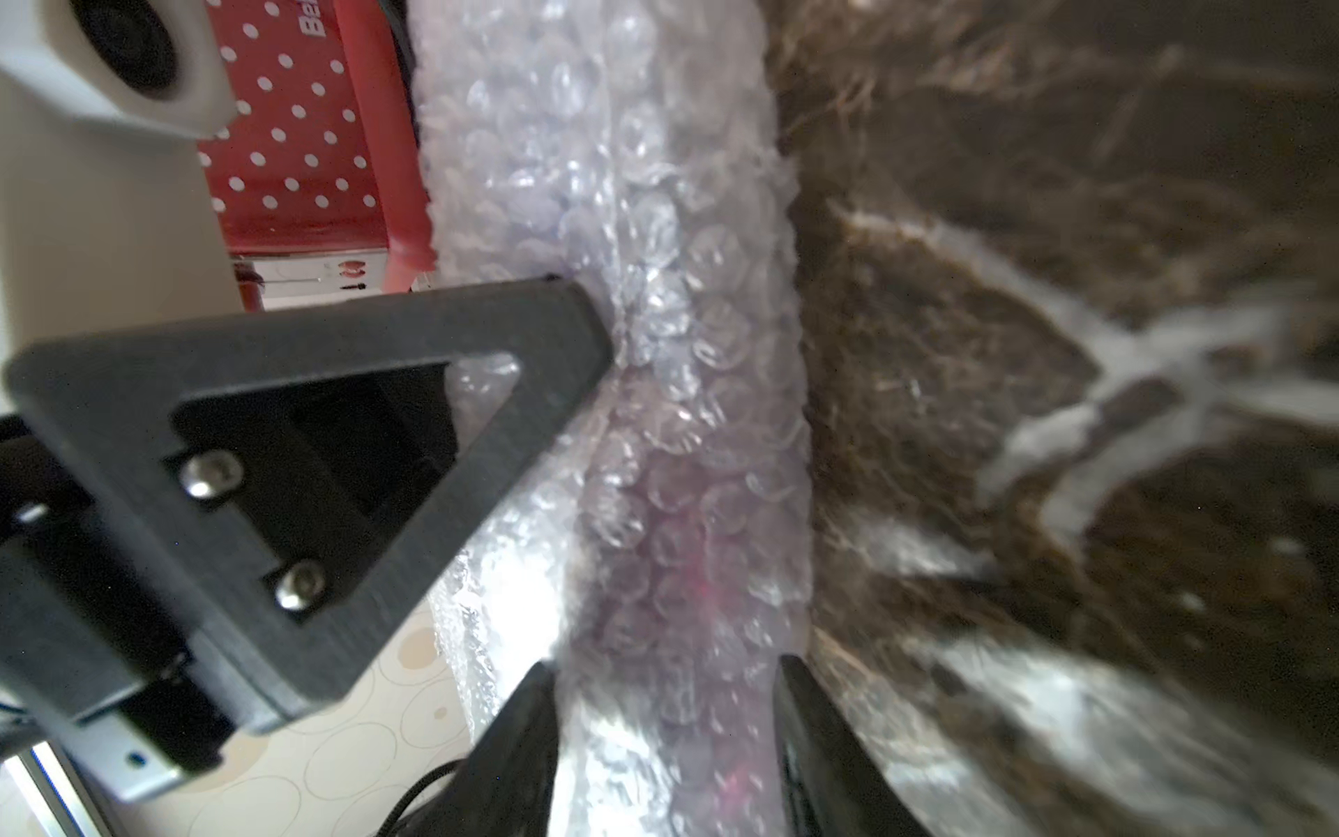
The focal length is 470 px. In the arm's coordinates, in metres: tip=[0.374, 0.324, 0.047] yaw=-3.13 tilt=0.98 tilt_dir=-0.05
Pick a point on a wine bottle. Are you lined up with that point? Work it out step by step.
Wine bottle: pixel (681, 566)
Where the gripper would land if it went straight down: (669, 683)
Offset right in the image ≈ 0.001 m
Offset up in the image ≈ 0.028 m
Image right, in the arm's axes = (cos(yaw), sin(yaw)) = (cos(-3.13), sin(-3.13)) = (-1.000, -0.012)
Image up, in the arm's axes = (-sin(yaw), cos(yaw)) = (0.012, -1.000)
Move = offset right × image right + offset up × image up = 0.001 × (-1.000, -0.012) + 0.028 × (0.012, -1.000) = (-0.001, -0.028) m
Goal = tip + move = (0.374, 0.324) + (-0.001, -0.028) = (0.373, 0.296) m
Length of the move = √((-0.001)² + (-0.028)²) = 0.028 m
Lined up (within 0.02 m)? 0.028 ≥ 0.02, so no
